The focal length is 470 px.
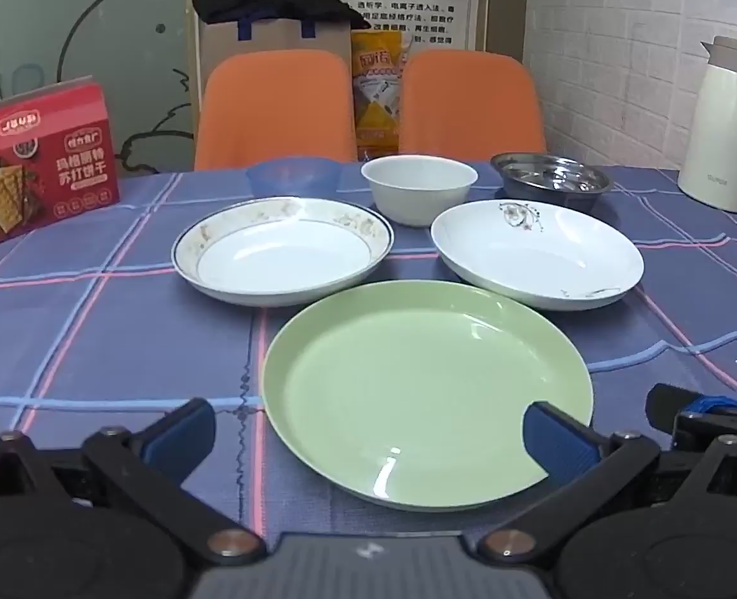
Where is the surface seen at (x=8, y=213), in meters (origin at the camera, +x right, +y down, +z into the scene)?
(-0.420, -0.097, 0.427)

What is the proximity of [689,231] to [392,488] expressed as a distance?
1.590 feet

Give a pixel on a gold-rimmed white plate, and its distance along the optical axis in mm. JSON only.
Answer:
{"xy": [283, 248], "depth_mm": 402}

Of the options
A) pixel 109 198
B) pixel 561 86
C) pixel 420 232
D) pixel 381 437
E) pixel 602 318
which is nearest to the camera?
pixel 381 437

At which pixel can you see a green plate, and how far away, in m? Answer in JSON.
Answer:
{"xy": [423, 388], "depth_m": 0.263}

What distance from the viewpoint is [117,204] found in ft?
1.700

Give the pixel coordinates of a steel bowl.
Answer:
(551,180)

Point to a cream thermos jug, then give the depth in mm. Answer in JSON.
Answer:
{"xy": [732, 128], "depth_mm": 488}

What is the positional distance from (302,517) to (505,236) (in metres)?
0.318

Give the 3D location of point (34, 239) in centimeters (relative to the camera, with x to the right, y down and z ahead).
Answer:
(-38.2, -6.6, 43.8)

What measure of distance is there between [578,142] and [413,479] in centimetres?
117.6

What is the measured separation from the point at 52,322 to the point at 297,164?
1.004 ft

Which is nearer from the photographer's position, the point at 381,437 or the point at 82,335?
the point at 381,437

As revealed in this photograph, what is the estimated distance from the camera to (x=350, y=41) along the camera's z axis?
3.867ft

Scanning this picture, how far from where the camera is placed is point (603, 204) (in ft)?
1.714

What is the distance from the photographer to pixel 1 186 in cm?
40.9

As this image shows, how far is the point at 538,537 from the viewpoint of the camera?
61 mm

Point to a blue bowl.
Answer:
(294,177)

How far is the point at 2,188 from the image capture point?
1.349ft

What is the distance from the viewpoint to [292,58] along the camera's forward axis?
0.943 metres

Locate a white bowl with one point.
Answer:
(418, 188)

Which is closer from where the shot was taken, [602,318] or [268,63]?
[602,318]

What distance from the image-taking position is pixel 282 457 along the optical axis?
22.0cm
